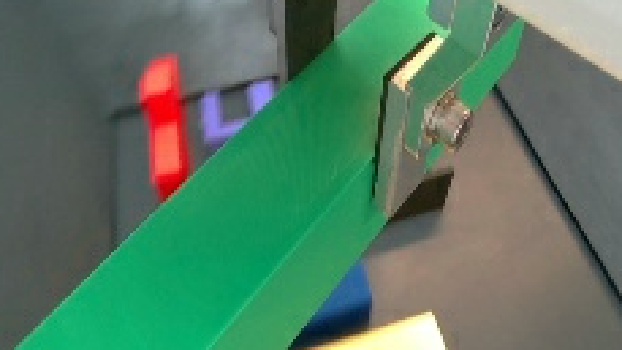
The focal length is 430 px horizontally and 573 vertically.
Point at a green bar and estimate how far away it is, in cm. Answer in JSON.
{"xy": [202, 299], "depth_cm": 12.2}
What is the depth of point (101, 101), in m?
0.579
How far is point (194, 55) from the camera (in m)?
0.596
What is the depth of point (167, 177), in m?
0.454
